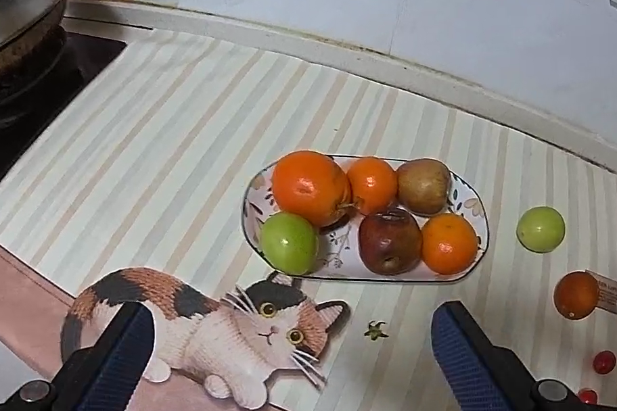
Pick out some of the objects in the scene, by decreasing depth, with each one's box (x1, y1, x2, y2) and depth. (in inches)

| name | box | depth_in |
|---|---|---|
| oval patterned plate | [242, 155, 489, 283] | 17.0 |
| orange fruit | [346, 156, 398, 215] | 16.8 |
| green apple | [517, 206, 566, 253] | 16.4 |
| orange fruit | [271, 150, 352, 228] | 15.9 |
| orange fruit | [421, 212, 479, 275] | 15.3 |
| dark red apple | [359, 208, 422, 275] | 15.0 |
| green apple | [259, 212, 319, 276] | 14.9 |
| red cherry tomato | [592, 350, 617, 375] | 13.4 |

